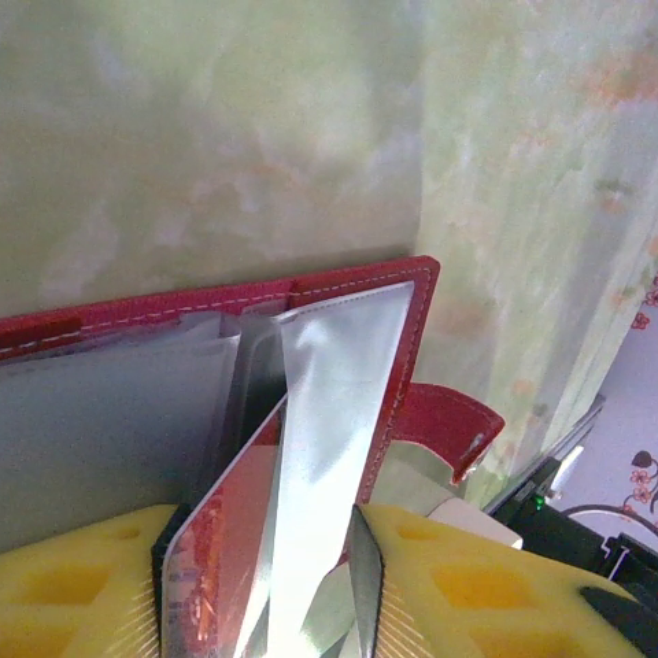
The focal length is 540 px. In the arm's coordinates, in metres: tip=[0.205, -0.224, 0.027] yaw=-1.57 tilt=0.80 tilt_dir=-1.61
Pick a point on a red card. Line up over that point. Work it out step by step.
Red card: at (229, 532)
Going straight down, the gripper lands at: (253, 485)
Offset right in the image ~ -0.008 m
Offset up in the image ~ -0.003 m
Image right, in the arm's axes = (cos(yaw), sin(yaw)) = (cos(-1.57), sin(-1.57)) = (0.001, -1.000)
Image up, in the arm's axes = (-sin(yaw), cos(yaw)) = (1.000, 0.001)
Move = offset right * image right + offset up * image up = -0.008 * (0.001, -1.000) + (-0.003) * (1.000, 0.001) = (-0.003, 0.008) m
New position = tip + move = (0.205, -0.224) + (-0.003, 0.008) = (0.202, -0.216) m
Length of the move = sqrt((-0.003)**2 + 0.008**2) = 0.009 m
Lined up before the move (within 0.02 m)? 0.009 < 0.02, so yes
